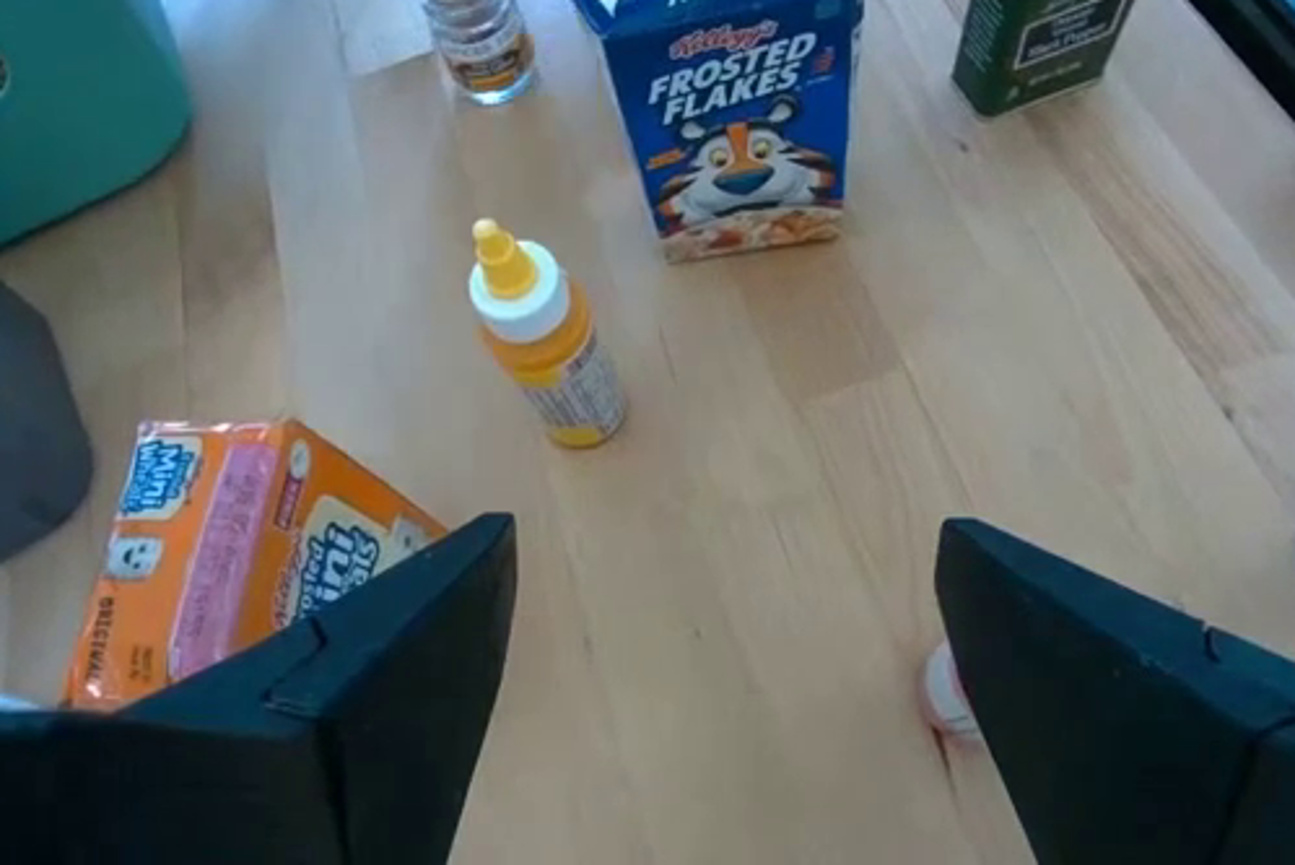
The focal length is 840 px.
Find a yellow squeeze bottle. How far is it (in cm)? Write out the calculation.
Location: (541, 349)
Edges: (498, 360), (586, 300)
Size in pixels = √((586 - 498)² + (360 - 300)²) = 107 px
Physical size ≈ 3.2 cm
Distance from the camera = focal length · physical size / size in pixels = 840 · 3.2 / 107 = 25.1 cm
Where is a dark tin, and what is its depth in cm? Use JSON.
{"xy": [1054, 16], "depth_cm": 31.4}
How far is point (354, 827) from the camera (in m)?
0.064
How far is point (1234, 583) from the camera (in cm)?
27.0
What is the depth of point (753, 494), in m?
0.305
